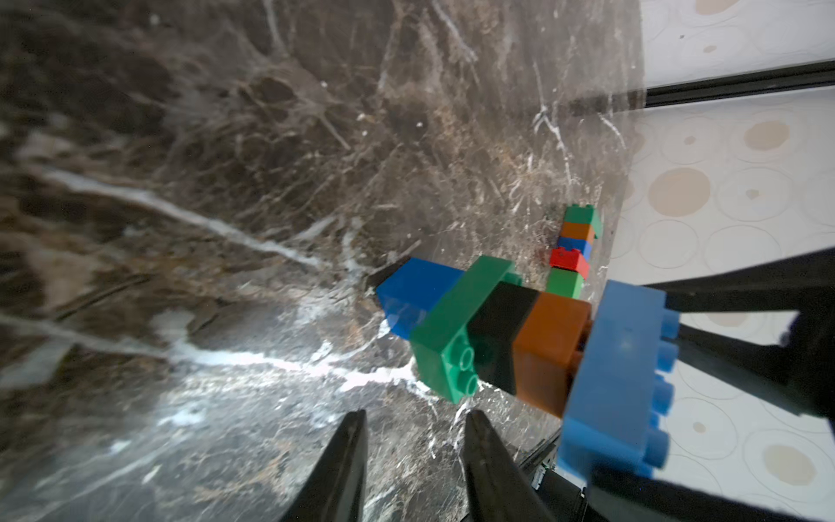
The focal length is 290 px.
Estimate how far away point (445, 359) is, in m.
0.117
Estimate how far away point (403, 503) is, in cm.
21.9
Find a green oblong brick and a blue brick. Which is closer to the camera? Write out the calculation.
Green oblong brick: pixel (439, 339), depth: about 12.0 cm
Blue brick: pixel (415, 287), depth: about 15.4 cm
Comparison: 12.0 < 15.4
Closer: green oblong brick
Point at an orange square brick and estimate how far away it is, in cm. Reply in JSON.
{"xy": [552, 332], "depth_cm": 10.8}
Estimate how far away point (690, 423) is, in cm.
59.7
